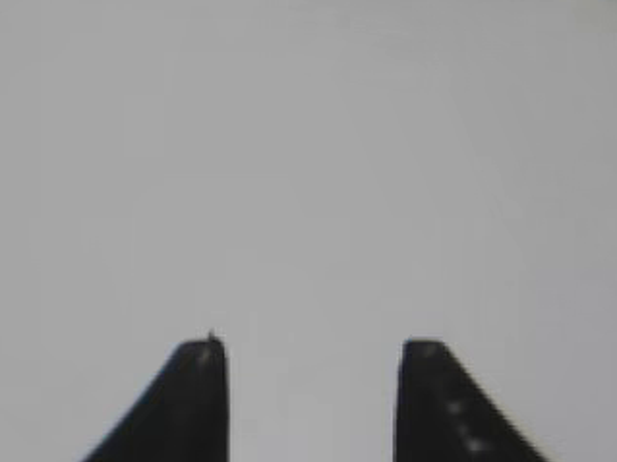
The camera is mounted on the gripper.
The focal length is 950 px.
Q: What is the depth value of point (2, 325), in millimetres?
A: Around 391 mm
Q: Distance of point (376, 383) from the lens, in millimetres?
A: Around 367 mm
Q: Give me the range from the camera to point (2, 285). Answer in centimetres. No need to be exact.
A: Around 40 cm
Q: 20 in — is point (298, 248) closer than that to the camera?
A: Yep
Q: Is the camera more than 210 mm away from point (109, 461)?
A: Nope
